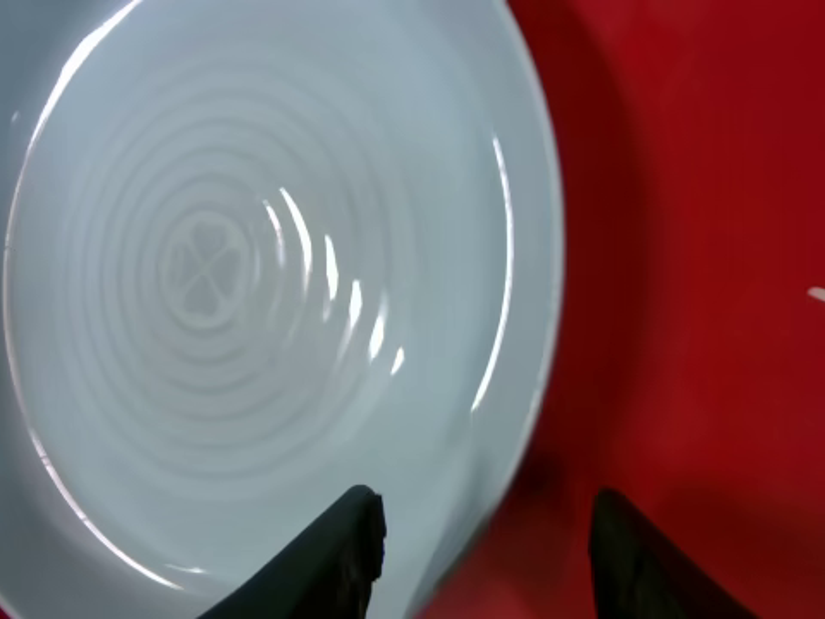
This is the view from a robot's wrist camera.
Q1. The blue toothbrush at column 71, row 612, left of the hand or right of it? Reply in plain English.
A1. No blue toothbrush in view, so I can't say.

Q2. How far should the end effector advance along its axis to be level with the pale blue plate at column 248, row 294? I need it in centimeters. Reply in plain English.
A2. 5.4 centimetres from the fingertips.

